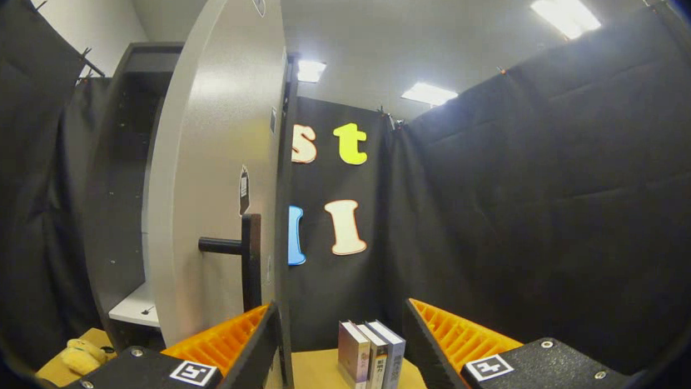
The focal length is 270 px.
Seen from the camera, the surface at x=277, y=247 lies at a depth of 17 inches.
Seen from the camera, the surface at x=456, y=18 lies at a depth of 65 inches.
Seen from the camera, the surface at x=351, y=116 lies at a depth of 56 inches.
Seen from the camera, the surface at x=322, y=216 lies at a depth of 44 inches.
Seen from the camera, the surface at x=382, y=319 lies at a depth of 41 inches.
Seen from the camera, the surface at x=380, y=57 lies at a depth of 95 inches.
